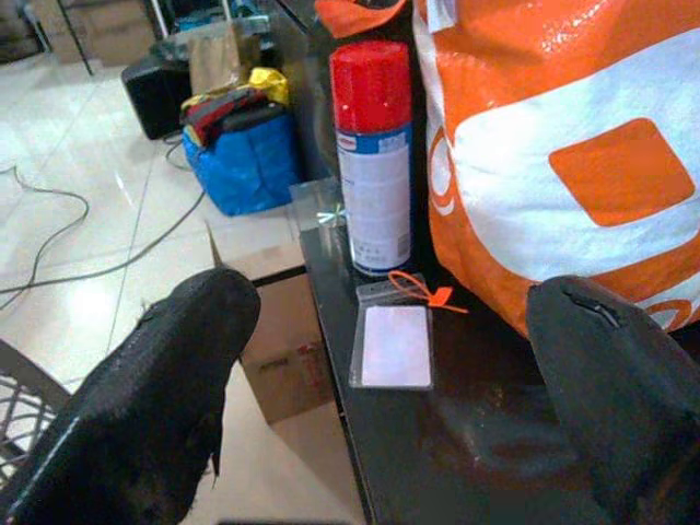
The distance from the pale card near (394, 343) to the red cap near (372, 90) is 0.194 metres.
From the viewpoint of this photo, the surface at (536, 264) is 0.281 metres away.
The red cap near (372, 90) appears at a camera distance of 0.317 metres.
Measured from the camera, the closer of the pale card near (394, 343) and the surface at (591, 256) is the surface at (591, 256).
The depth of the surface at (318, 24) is 0.391 metres.
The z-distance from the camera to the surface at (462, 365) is 0.340 metres.
